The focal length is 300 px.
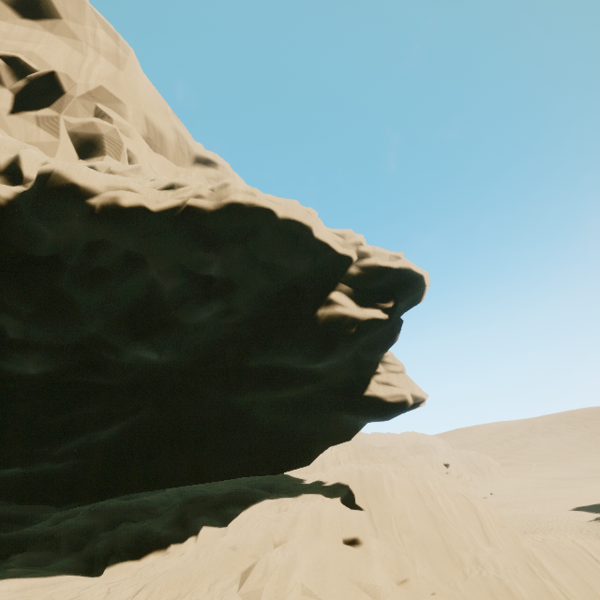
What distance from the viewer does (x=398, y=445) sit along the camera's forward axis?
70750mm

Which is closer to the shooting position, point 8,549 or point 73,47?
point 8,549

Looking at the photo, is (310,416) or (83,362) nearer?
(83,362)

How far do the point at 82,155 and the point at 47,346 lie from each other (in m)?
16.1

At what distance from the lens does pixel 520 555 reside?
558 inches

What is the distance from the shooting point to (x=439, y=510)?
553 inches

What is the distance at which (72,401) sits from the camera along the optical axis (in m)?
8.09

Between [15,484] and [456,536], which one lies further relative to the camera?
[456,536]

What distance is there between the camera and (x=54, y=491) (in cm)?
822

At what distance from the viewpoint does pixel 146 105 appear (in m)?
22.3

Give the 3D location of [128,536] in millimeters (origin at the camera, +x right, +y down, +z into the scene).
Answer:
(-4901, 6781, 8594)

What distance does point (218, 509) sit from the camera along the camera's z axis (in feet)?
33.3

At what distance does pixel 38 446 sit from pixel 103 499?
9.32 ft

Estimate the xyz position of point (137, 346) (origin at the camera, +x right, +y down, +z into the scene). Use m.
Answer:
(-4.79, 1.37, 8.84)

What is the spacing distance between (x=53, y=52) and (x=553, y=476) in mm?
101537

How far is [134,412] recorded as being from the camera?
9305 millimetres

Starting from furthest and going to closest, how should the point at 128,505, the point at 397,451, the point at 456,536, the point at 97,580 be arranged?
1. the point at 397,451
2. the point at 456,536
3. the point at 128,505
4. the point at 97,580

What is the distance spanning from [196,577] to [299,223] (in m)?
7.94

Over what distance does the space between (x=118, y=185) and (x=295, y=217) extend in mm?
4330

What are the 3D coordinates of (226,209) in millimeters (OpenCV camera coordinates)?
(-1853, -2278, 7555)

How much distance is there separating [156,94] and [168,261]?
22.6 metres

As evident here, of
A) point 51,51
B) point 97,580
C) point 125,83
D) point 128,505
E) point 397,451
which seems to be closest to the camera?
point 97,580

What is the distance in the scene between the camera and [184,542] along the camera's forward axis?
8.30 meters
